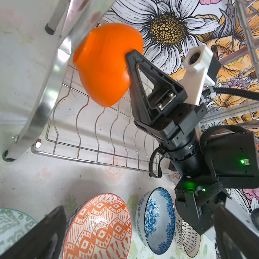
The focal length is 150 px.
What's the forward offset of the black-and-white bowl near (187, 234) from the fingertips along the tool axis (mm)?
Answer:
204
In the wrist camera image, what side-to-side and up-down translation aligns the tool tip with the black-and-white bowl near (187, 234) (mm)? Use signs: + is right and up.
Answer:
[141, -371]
